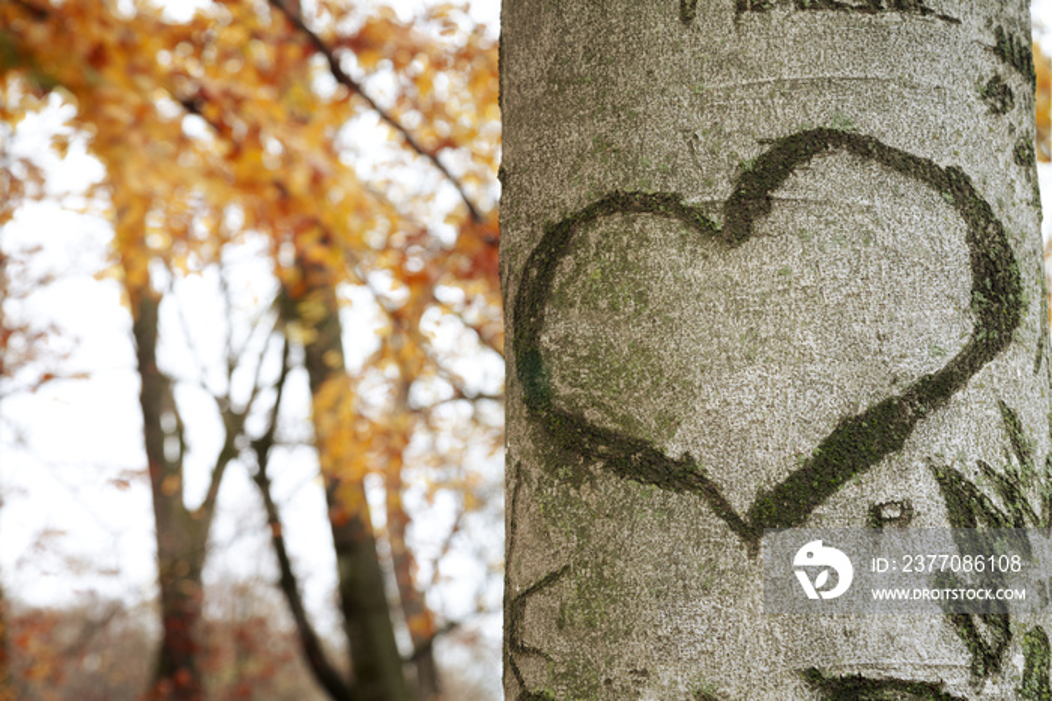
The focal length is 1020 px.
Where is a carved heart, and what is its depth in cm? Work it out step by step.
Position in the image: (735, 229)
Edges: (523, 400), (1015, 274)
Span in pixels = √((1015 - 523)² + (400 - 274)²) = 508 px
Physical span ≈ 28.0 cm
Distance from the camera = focal length · physical span / span in pixels = 1020 · 28.0 / 508 = 56.2 cm
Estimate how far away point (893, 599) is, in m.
0.522
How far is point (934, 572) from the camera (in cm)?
52.7
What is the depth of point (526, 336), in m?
0.620
